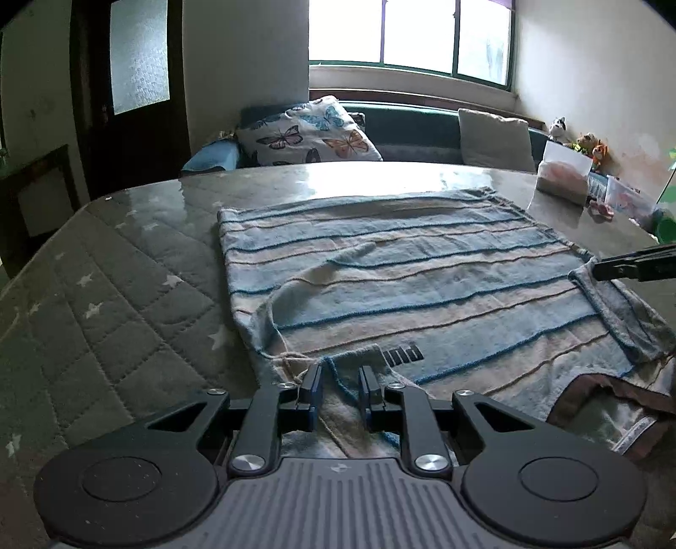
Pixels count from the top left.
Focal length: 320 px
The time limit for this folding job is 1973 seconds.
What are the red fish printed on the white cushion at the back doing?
The white cushion has butterflies printed on it, not red fish.
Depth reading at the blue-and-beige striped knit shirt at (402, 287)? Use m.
0.252
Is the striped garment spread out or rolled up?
Spread out, somewhat wrinkled
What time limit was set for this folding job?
The time limit is 1973 seconds.
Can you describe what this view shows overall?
A striped garment is spread out on a grey quilted surface with a star print, with black gripper jaws in the foreground. Behind it are a butterfly-print cushion, a plain light cushion, and some small toys and containers off to the right. A bright window and a dark door with a glass panel are at the back of the room.
